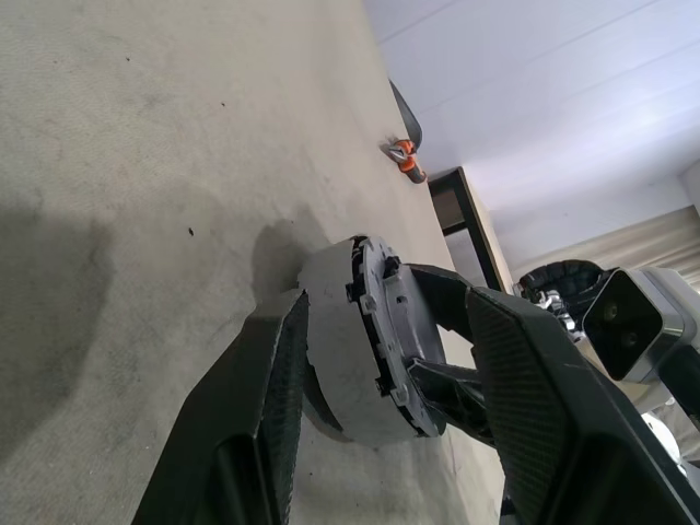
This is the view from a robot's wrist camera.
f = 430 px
Measured from the camera, is the surface at (652, 392) farther than the motor housing at (334, 361)? Reply YES or NO.
YES

The surface at (632, 301): less than 90 millimetres from camera? Reply YES or NO.
NO

What's the camera's distance to the surface at (188, 419)? I need it in mm. Digits only.
72

